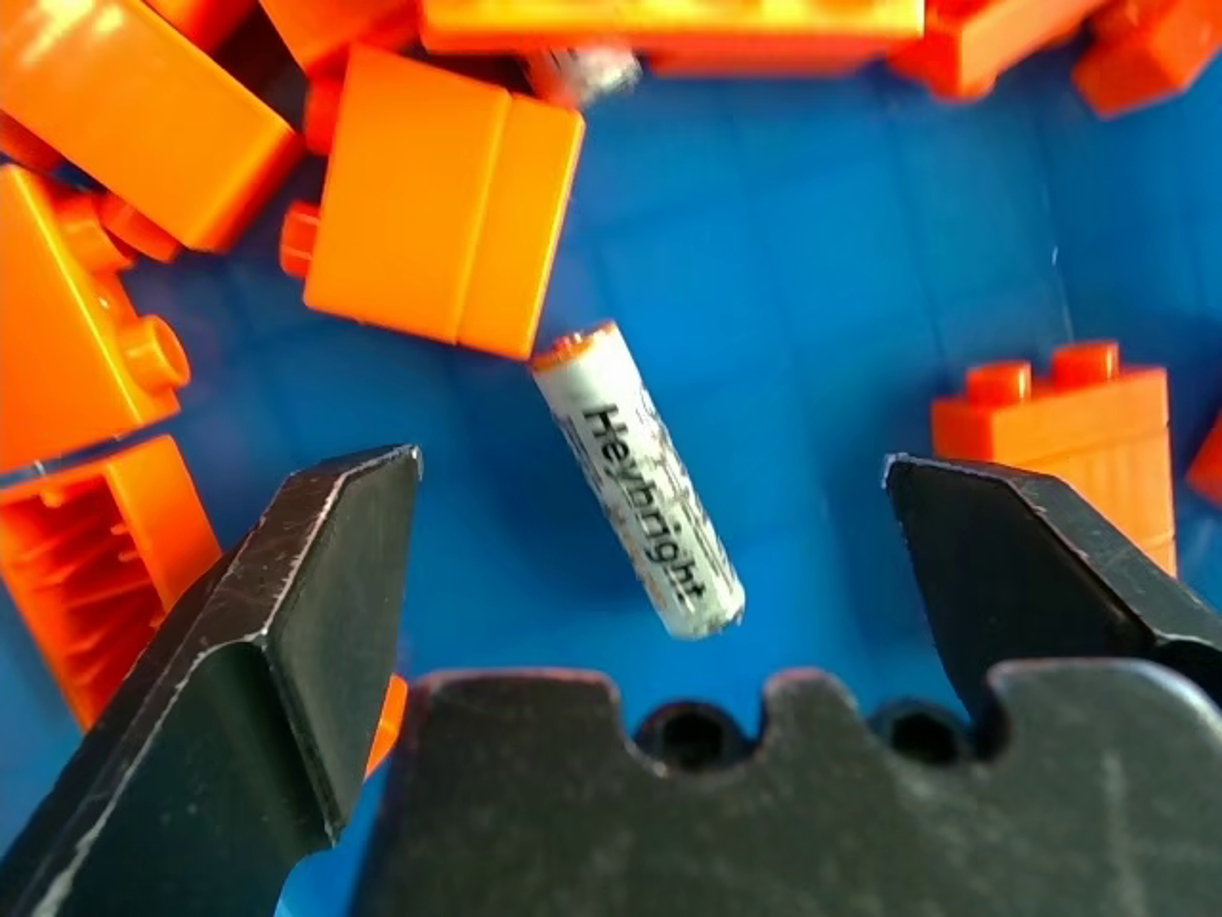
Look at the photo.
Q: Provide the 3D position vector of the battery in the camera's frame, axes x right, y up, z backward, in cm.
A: (0.5, -0.3, -10.9)
